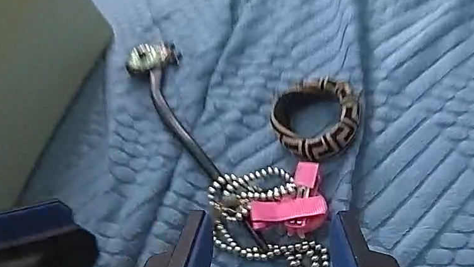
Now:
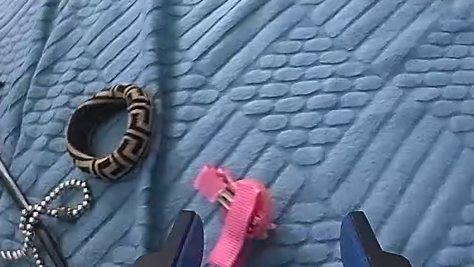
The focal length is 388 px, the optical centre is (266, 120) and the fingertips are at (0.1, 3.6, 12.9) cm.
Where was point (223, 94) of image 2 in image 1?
[415, 103]
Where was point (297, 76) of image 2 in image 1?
out of view
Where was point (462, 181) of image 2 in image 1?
out of view
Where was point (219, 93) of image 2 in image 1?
[412, 101]
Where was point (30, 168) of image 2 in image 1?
[219, 138]
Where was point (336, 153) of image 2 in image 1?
out of view
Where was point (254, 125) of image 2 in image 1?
[442, 133]
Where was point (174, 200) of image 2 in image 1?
[373, 184]
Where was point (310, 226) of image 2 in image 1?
out of view
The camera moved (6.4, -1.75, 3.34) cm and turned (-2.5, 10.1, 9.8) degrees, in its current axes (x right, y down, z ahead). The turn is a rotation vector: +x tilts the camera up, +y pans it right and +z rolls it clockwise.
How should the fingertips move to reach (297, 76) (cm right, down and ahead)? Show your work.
Match in image 1: out of view, so can't triangulate
Depth ≈ 18.5 cm
Right of the camera = (x − centre x) × depth ÷ focal length = (297 − 266) × 18.5 ÷ 388 = 1.5 cm
Down from the camera = (y − centre y) × depth ÷ focal length = (76 − 120) × 18.5 ÷ 388 = -2.1 cm
Offset = (right, down, depth) − fingertips = (1.5, -2.1, 18.5) − (0.1, 3.6, 12.9) = (1.4, -5.7, 5.6) cm
Between the fingers? no
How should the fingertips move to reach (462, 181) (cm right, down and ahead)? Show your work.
Match in image 1: out of view, so can't triangulate
Depth ≈ 15.0 cm
Right of the camera ≈ 8.4 cm
Down from the camera ≈ 2.6 cm
Offset = (right, down, depth) − fingertips = (8.4, 2.6, 15.0) − (0.1, 3.6, 12.9) = (8.3, -1.0, 2.1) cm
Between the fingers? no
